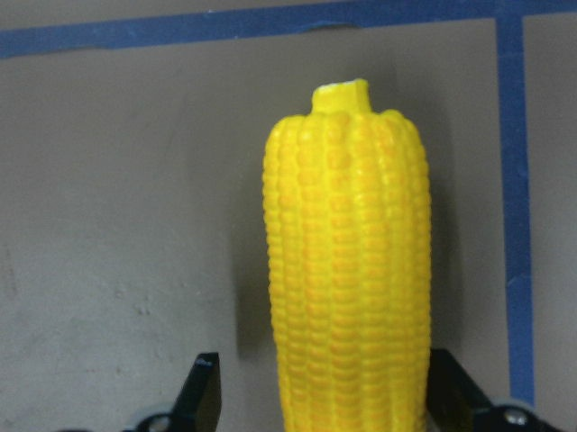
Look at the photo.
Can you estimate how far pixel (22, 310) is from pixel (453, 112)?
1: 7.0 inches
2: 4.7 inches
-> 1
Now determine: pixel (453, 112) or pixel (357, 264), which is farther from the camera?
1: pixel (357, 264)
2: pixel (453, 112)
-> 2
How far apart are pixel (121, 110) and pixel (357, 264) in real space, point to point?
1: 4.0 inches
2: 6.3 inches
-> 1
